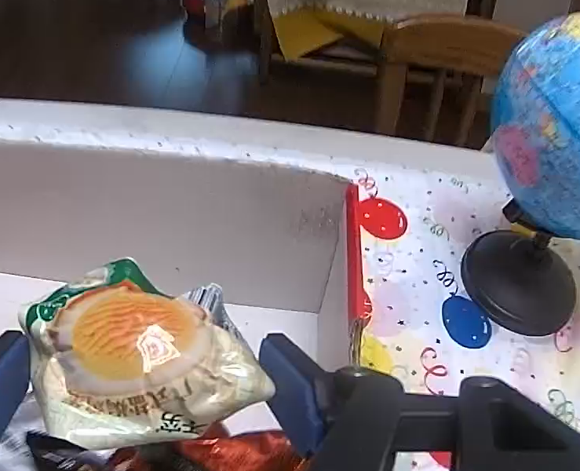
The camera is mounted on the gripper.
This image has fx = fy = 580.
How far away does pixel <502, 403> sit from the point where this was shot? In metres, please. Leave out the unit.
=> 0.088
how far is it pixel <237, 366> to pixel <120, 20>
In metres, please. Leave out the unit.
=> 2.557
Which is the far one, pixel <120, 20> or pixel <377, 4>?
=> pixel <120, 20>
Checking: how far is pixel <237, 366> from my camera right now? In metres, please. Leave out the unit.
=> 0.127
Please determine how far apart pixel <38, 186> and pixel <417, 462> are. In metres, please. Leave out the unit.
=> 0.265
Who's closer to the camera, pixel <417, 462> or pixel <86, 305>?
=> pixel <86, 305>
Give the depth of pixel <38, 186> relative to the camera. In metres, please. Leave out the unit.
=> 0.311
